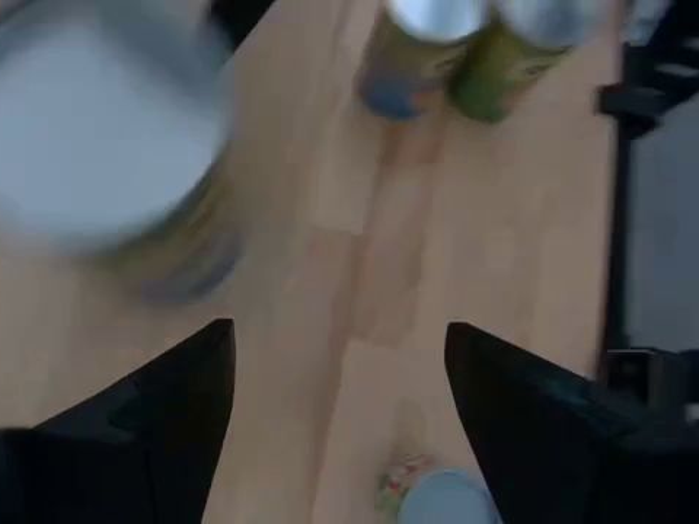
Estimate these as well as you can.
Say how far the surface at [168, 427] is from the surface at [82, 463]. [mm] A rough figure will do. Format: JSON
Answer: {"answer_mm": 21}
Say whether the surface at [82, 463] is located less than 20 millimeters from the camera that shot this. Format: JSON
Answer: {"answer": false}
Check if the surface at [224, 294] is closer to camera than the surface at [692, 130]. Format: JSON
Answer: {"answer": true}
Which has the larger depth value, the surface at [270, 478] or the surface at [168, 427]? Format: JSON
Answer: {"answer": "surface at [270, 478]"}
